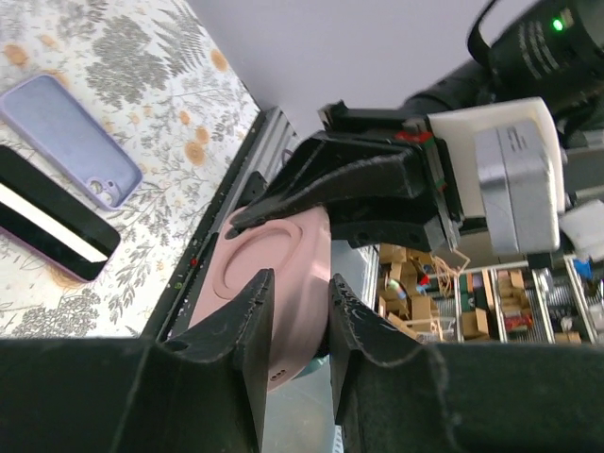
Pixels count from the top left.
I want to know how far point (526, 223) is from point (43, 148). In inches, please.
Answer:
16.9in
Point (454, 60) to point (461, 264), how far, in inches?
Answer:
153.4in
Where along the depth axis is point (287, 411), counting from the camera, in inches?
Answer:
24.7in
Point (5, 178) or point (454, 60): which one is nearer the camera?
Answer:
point (5, 178)
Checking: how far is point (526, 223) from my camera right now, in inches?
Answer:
5.3in
